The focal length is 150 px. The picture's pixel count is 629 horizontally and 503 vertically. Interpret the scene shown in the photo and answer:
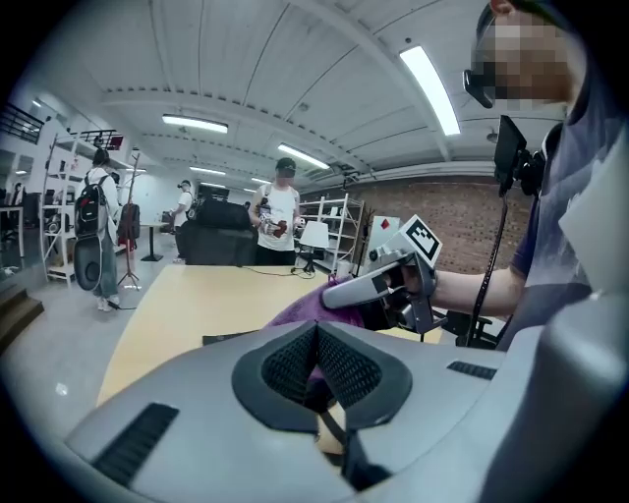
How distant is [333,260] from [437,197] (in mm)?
2643

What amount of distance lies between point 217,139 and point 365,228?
430.1 cm

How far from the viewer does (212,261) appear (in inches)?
33.10

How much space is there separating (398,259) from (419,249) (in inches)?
1.27

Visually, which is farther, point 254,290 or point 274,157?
point 274,157

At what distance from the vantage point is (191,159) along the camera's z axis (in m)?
3.64

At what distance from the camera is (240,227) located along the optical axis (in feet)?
3.13

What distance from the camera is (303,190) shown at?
5.33m

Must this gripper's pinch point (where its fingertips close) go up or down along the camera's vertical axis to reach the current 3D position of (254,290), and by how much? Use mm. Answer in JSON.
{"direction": "down", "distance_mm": 134}

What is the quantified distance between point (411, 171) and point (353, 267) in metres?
2.51

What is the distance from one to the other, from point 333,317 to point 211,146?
4.86 metres

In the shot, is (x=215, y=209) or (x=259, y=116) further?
(x=259, y=116)

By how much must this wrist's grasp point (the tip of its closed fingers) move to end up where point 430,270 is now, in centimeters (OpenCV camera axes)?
(14.0, -2.7, 4.8)

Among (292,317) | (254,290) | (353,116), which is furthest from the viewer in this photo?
(353,116)

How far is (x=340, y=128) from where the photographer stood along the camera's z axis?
7.175 ft

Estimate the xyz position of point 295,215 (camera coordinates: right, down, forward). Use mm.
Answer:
(-152, -279, 1191)

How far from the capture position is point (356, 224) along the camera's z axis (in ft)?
12.35

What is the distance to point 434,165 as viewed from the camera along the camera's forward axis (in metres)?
1.94

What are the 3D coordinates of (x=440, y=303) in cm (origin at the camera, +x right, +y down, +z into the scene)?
(19.5, 8.2, 17.9)

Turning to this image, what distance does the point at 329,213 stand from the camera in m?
4.11

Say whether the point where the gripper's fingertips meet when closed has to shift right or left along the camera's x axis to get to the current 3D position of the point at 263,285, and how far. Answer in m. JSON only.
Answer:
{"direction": "left", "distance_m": 0.259}

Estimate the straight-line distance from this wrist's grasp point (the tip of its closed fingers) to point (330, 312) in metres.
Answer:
0.05

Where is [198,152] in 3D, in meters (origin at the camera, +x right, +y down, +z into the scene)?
(-3.436, -2.884, 3.260)

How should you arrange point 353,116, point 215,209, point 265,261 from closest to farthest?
point 215,209 < point 265,261 < point 353,116

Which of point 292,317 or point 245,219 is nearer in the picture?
point 292,317

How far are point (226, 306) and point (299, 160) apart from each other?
433.5 centimetres

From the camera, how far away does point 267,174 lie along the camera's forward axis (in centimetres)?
497.7
